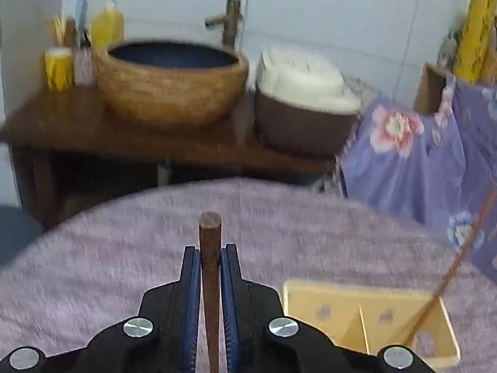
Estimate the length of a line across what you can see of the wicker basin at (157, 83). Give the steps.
Physical size: about 34.0 cm
Opposite edges: (96, 77), (242, 90)
Size in the image = sqrt((242 - 96)^2 + (90 - 77)^2) = 147 px
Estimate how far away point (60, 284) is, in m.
0.411
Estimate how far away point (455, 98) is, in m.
0.977
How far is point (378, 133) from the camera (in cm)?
80.2
